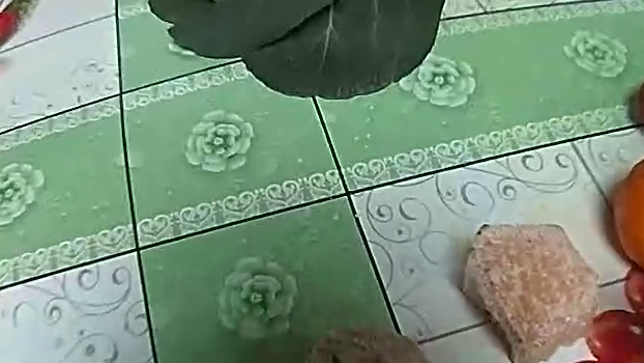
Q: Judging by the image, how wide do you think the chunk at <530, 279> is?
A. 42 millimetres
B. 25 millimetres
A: B
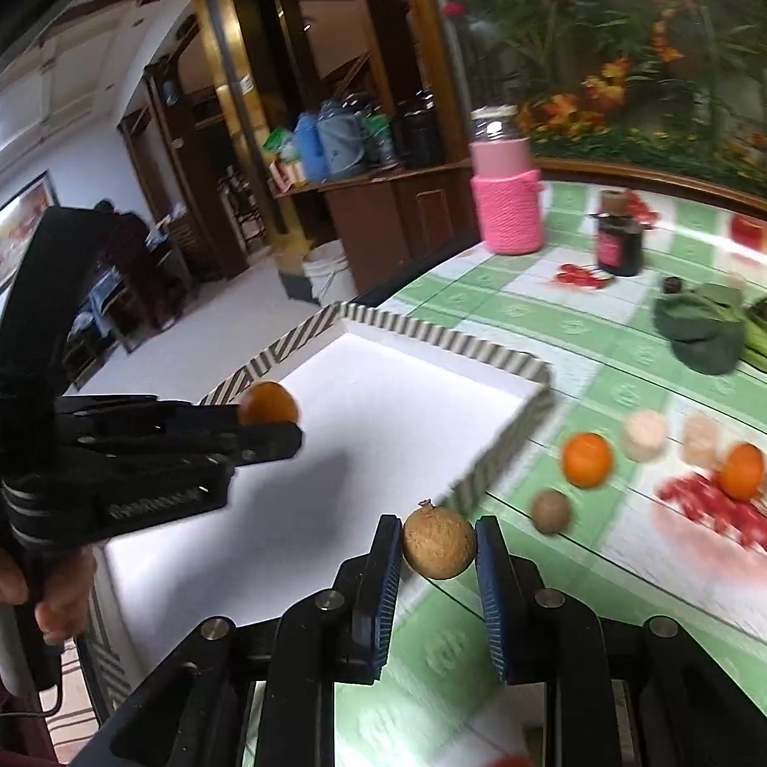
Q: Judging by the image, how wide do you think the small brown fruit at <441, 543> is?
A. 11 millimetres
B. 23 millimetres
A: B
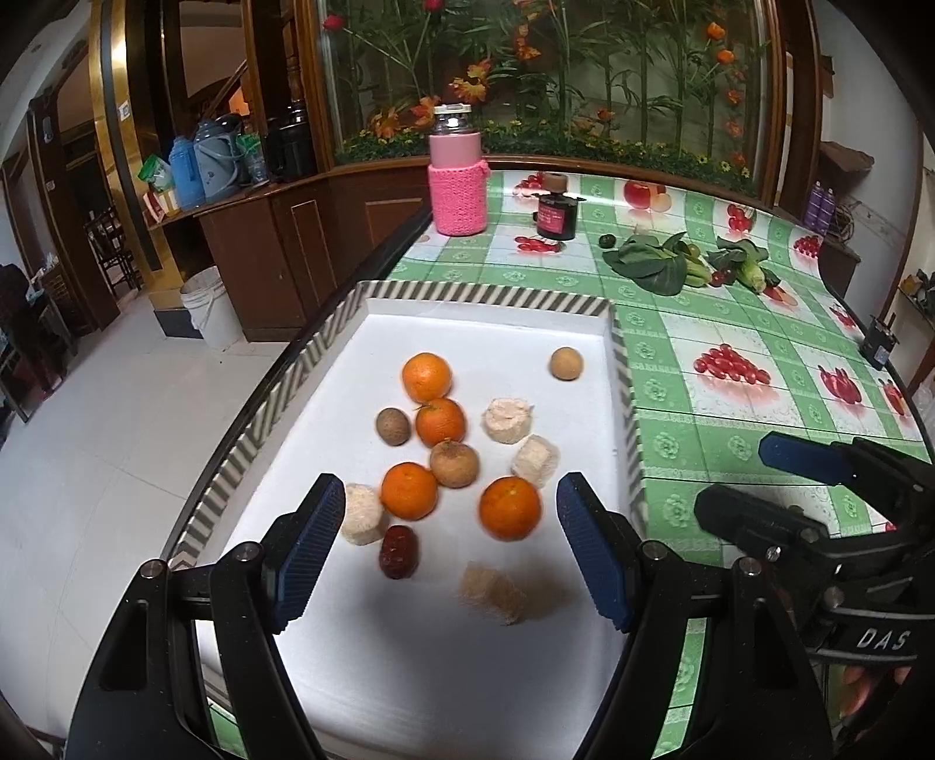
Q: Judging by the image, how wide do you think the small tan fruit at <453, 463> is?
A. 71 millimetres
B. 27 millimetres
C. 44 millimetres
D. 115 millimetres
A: B
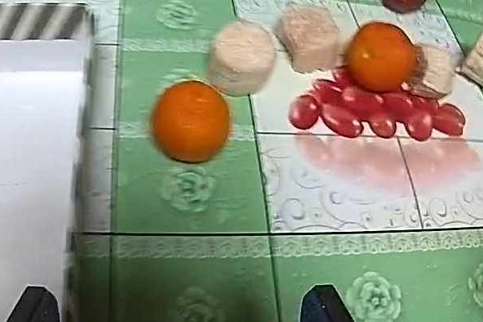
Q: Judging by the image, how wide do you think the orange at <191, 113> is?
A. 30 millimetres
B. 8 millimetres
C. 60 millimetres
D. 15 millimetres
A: A
